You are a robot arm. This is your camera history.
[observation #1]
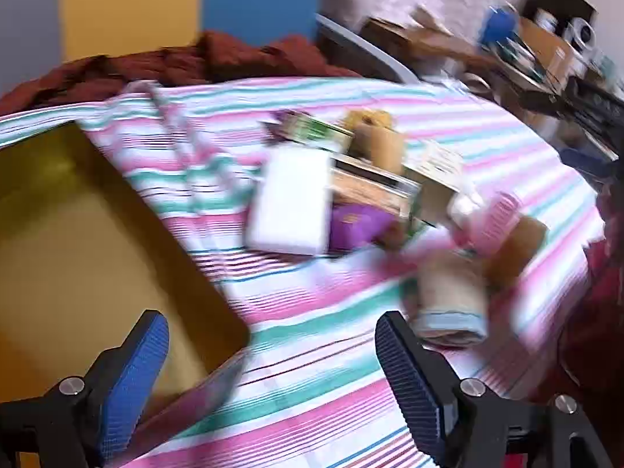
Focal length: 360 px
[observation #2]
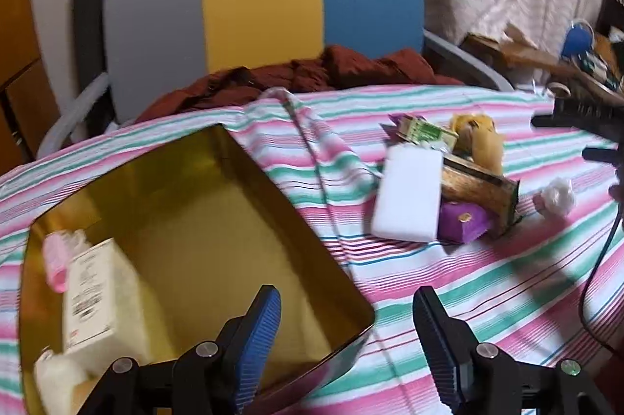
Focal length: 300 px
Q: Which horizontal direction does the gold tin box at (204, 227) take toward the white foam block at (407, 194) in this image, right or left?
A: right
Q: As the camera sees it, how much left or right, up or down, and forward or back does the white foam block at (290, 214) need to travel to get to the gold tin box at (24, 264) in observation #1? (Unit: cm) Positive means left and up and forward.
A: (21.6, -4.0, -4.3)
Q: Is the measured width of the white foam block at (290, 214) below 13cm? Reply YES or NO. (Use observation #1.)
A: YES
